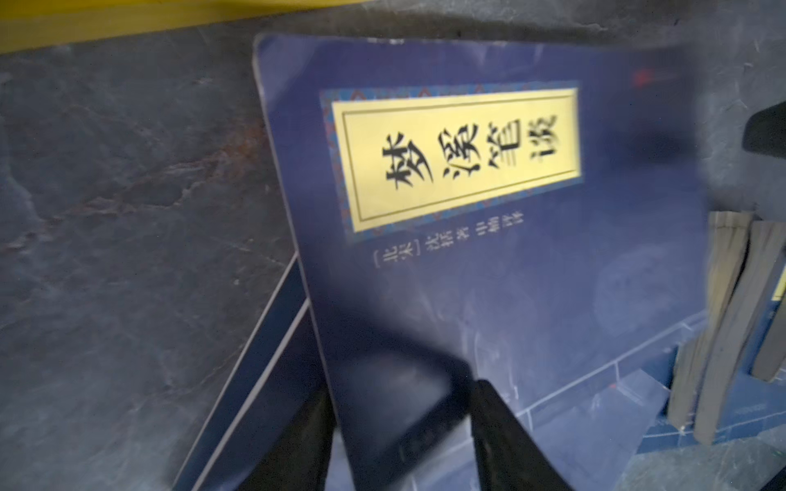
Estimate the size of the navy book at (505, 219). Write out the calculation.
Physical span ≈ 13.5 cm
Edges: (466, 41), (549, 421)
Span in the image = √((549 - 466)² + (421 - 41)²) = 389 px
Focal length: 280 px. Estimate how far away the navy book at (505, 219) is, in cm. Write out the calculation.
Depth = focal length × physical span / span in the image = 280 × 13.5 / 389 = 9.7 cm
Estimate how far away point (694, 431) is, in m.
0.170
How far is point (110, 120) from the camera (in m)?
0.086
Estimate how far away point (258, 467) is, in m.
0.060
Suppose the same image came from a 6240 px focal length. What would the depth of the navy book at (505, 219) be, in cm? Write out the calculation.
Depth = focal length × physical span / span in the image = 6240 × 13.5 / 389 = 216.6 cm
